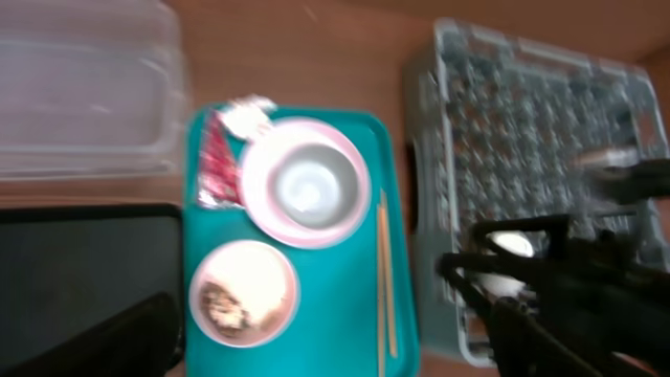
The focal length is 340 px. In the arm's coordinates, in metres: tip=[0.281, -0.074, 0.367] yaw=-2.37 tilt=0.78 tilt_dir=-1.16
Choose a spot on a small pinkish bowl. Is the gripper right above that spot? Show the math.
Small pinkish bowl: pixel (233, 258)
Going straight down, the gripper lands at: (240, 285)
Gap right in the image ≈ -0.011 m
Gap up in the image ≈ 0.033 m
Image right, in the arm's axes = (cos(yaw), sin(yaw)) = (cos(-2.37), sin(-2.37)) = (-0.717, -0.697)
Image up, in the arm's axes = (-sin(yaw), cos(yaw)) = (0.697, -0.717)
Move = gap right × image right + gap up × image up = -0.011 × (-0.717, -0.697) + 0.033 × (0.697, -0.717) = (0.031, -0.016) m
Target = tip + move = (0.281, -0.074) + (0.031, -0.016) = (0.312, -0.090) m
Distance to move = √(0.031² + (-0.016)²) = 0.035 m
Lined up (within 0.02 m)? 0.035 ≥ 0.02, so no
